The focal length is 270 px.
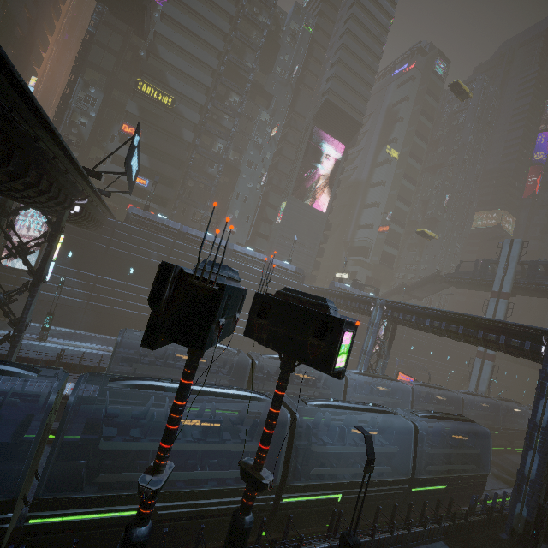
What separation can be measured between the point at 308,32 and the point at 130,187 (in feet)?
179

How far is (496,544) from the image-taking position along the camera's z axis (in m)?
14.7

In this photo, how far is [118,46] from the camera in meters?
37.2

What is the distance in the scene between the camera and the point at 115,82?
126ft

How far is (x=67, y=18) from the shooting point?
57.4 meters

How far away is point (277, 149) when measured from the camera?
176 ft

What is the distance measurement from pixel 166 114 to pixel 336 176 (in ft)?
113

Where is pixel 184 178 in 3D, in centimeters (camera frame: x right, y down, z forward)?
(-1347, -1437, 4125)

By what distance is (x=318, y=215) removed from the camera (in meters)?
52.9

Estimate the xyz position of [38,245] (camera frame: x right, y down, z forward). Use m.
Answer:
(-14.07, -1.72, 16.41)

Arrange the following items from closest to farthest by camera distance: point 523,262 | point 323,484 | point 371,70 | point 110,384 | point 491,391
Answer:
point 110,384 → point 323,484 → point 523,262 → point 371,70 → point 491,391

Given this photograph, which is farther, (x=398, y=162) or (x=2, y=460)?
(x=398, y=162)

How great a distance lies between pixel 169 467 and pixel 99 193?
16.0m

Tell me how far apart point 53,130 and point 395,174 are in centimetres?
7798

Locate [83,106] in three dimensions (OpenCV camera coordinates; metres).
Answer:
(-24.84, -21.82, 35.72)

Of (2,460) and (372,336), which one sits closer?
(2,460)

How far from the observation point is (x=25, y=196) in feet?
37.6

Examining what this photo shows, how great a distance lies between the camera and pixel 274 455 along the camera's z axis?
11.6 metres

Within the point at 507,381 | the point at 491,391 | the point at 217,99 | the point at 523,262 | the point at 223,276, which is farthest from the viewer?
the point at 507,381

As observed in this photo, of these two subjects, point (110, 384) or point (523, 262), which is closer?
point (110, 384)

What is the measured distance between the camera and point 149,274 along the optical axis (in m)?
30.7

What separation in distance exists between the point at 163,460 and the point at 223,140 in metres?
48.0

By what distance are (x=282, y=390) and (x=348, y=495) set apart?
32.8ft
